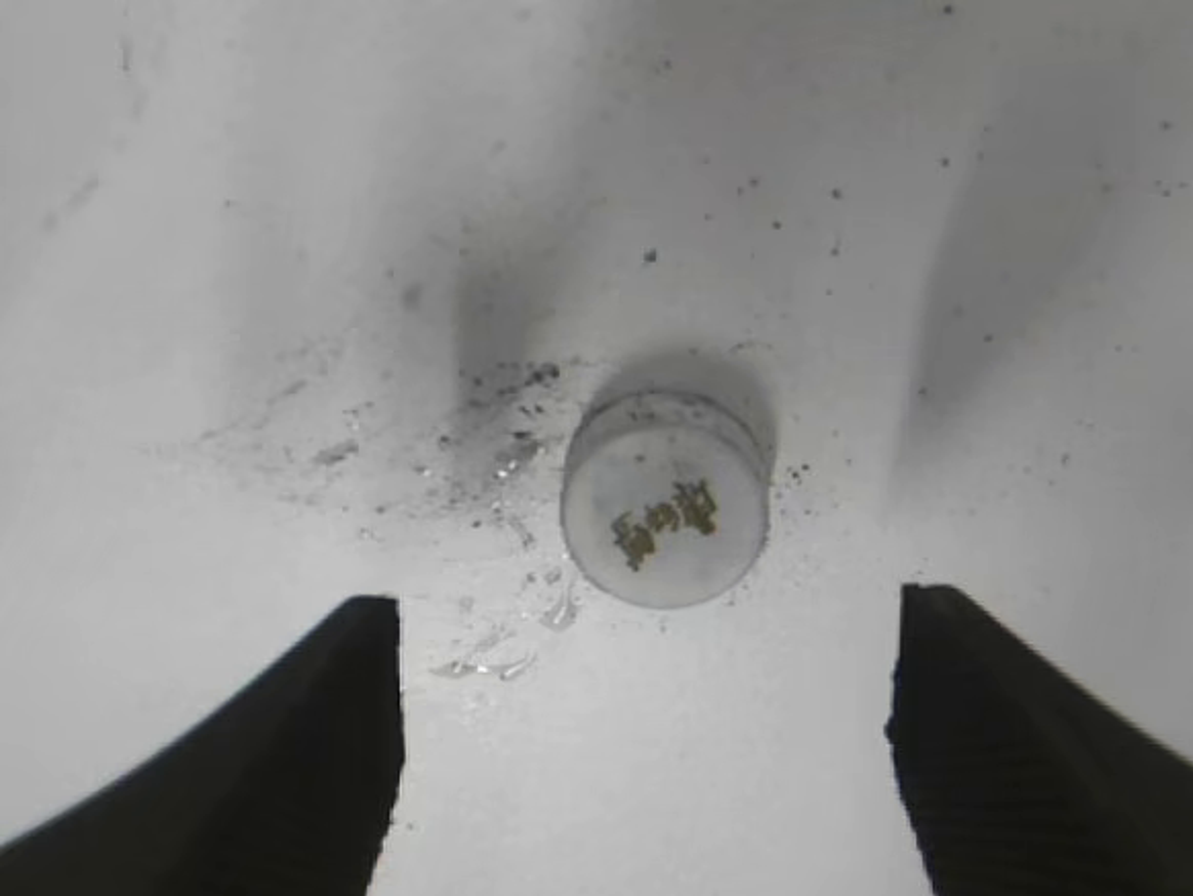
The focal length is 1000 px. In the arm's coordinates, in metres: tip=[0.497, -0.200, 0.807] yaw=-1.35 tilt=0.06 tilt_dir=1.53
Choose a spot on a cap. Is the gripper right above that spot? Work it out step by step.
Cap: pixel (667, 503)
Spot straight below the gripper: (658, 572)
Error right in the picture ≈ 0.001 m
Error up in the picture ≈ 0.011 m
Picture right, in the arm's axes = (cos(yaw), sin(yaw)) = (cos(-1.35), sin(-1.35)) = (0.219, -0.976)
Picture up, in the arm's axes = (-sin(yaw), cos(yaw)) = (0.976, 0.219)
Move = error right · picture right + error up · picture up = 0.001 · (0.219, -0.976) + 0.011 · (0.976, 0.219) = (0.011, 0.001) m
Target = tip + move = (0.497, -0.200) + (0.011, 0.001) = (0.508, -0.199) m
Length of the move = √(0.011² + 0.001²) = 0.011 m
Lined up (within 0.02 m)? 0.011 < 0.02, so yes
